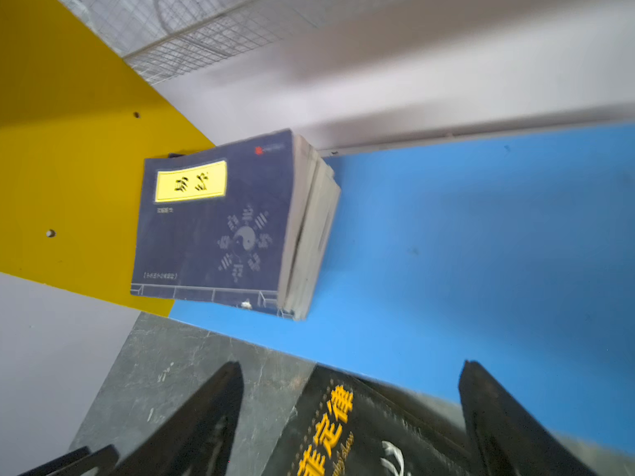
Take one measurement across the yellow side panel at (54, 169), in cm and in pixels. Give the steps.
Actual size ≈ 20.8 cm
Opposite edges: (26, 278), (90, 30)
Size in pixels = √((90 − 26)² + (278 − 30)²) = 256 px
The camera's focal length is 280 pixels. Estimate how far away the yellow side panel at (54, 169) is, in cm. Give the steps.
Depth = focal length × actual size ÷ size in pixels = 280 × 20.8 ÷ 256 = 22.8 cm
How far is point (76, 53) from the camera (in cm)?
24.5
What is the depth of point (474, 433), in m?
0.081
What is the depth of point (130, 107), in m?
0.283
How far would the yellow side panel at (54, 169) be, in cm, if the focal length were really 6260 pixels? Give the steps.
Depth = focal length × actual size ÷ size in pixels = 6260 × 20.8 ÷ 256 = 508.6 cm
